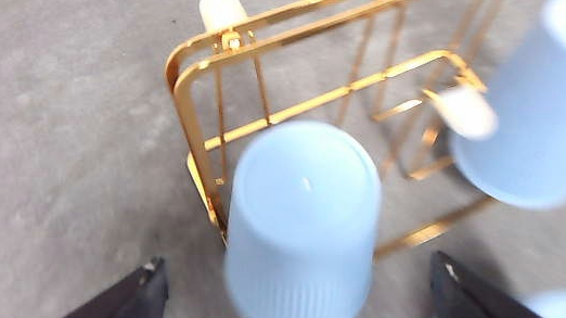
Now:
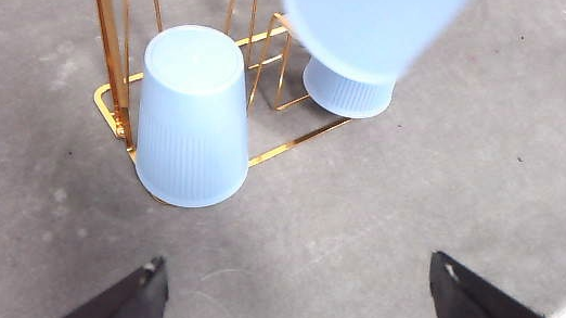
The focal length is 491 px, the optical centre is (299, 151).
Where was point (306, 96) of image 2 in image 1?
[453, 161]
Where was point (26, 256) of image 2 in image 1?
out of view
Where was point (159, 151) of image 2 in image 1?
[254, 293]
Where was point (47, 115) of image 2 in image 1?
[133, 185]
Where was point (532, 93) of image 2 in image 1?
out of view
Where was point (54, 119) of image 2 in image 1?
[141, 191]
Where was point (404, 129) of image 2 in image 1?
out of view
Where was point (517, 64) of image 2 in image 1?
out of view
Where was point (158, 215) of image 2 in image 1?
out of view
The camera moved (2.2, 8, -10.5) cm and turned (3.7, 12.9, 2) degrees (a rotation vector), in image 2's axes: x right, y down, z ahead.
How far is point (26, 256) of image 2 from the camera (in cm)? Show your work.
Same point in image 1: out of view, so can't triangulate
Estimated depth ≈ 35.2 cm
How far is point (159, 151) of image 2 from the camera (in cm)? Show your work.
Same point in image 1: (254, 293)
Lens distortion: small
With the camera's turn undone = (254, 293) rotated by (-3.7, -12.9, -2) degrees = (142, 339)
Parallax in y = 339 - 151 = 188 px
Pixels from centre = 339 - 151 = 188 px
Depth = (focal length · move down - pixels from centre · move ahead) / parallax = (491 · 8 - 188 · (-10.5)) / 188 = (3928 - (-1974)) / 188 = 5902 / 188 = 31.4 cm
